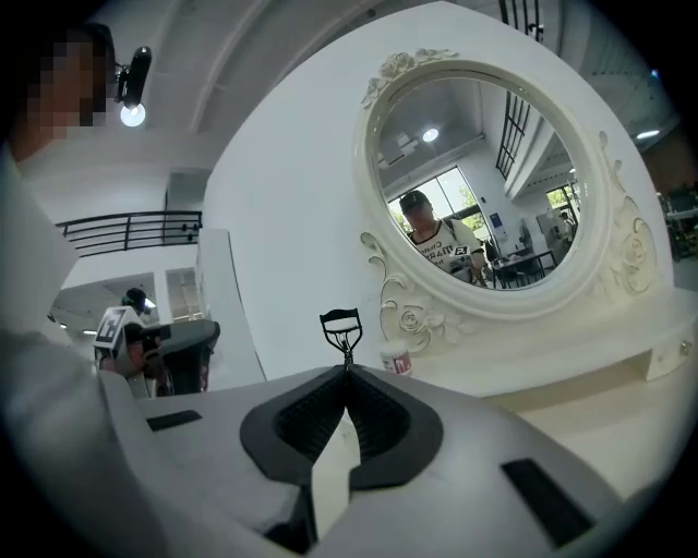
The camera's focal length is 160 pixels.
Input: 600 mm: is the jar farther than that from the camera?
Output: No
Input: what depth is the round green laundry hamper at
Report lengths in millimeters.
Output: I can't tell, because I don't see any round green laundry hamper.
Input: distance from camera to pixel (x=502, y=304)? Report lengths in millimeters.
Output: 232 mm
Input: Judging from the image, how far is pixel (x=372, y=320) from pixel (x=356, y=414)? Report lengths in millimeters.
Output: 379 mm
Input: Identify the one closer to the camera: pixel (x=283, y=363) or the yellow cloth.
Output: There isn't a yellow cloth in this view.
